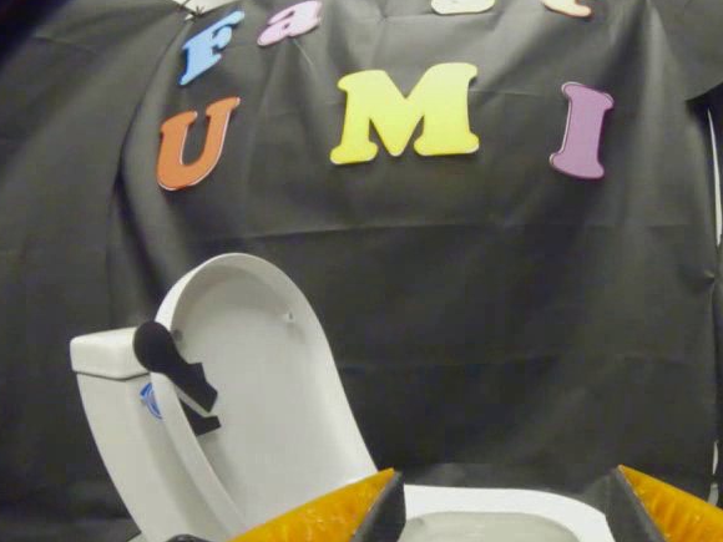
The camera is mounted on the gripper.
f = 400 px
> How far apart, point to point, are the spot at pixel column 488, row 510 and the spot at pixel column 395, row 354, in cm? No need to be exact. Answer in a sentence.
As the crow flies, the spot at pixel column 488, row 510 to the spot at pixel column 395, row 354 is 63 cm.
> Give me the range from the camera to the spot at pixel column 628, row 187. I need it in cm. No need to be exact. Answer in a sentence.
In camera coordinates, the spot at pixel column 628, row 187 has a depth of 86 cm.
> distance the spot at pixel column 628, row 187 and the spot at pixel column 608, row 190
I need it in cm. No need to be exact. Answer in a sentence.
The distance of the spot at pixel column 628, row 187 from the spot at pixel column 608, row 190 is about 6 cm.
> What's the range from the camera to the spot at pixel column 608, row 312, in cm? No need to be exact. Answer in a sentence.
In this image, the depth of the spot at pixel column 608, row 312 is roughly 89 cm.
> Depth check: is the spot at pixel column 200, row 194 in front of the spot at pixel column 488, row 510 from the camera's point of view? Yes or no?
No
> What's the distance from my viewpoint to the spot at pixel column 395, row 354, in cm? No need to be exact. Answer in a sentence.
Looking through the camera, the spot at pixel column 395, row 354 is about 106 cm away.
